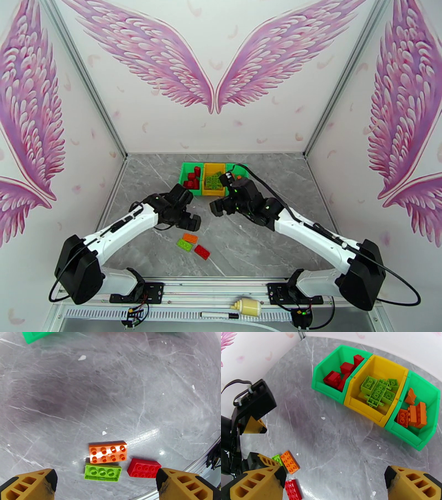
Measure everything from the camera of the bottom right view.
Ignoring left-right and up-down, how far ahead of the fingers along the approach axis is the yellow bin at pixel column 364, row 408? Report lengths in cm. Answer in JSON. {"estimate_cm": 19.6}
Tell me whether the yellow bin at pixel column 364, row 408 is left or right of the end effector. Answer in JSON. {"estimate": "right"}
